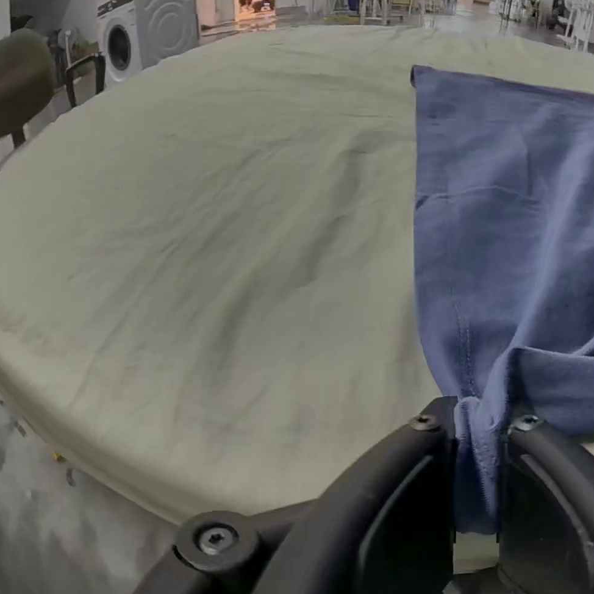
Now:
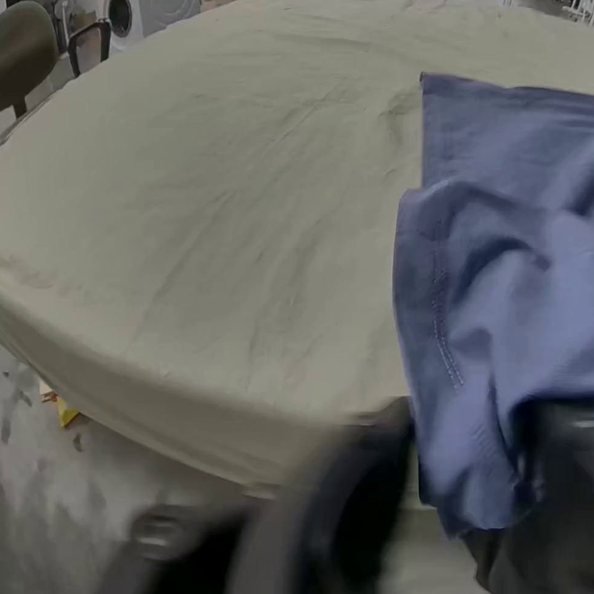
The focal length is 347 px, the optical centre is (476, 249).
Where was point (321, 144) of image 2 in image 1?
[275, 187]
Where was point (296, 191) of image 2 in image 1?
[242, 240]
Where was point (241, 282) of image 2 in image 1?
[176, 339]
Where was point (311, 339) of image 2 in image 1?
[235, 408]
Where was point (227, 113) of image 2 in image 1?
[192, 154]
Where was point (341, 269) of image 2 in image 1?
[273, 330]
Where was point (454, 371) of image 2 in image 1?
moved
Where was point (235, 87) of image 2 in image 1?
[206, 127]
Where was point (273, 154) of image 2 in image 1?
[227, 199]
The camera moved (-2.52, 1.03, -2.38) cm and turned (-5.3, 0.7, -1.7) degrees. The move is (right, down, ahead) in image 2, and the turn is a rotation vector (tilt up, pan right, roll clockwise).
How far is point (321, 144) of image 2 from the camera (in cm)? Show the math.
In image 1: (275, 187)
Lens distortion: too large to triangulate
Estimated depth ≈ 21.9 cm
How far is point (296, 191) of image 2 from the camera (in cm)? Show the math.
In image 1: (242, 240)
Lens distortion: too large to triangulate
Estimated depth ≈ 18.4 cm
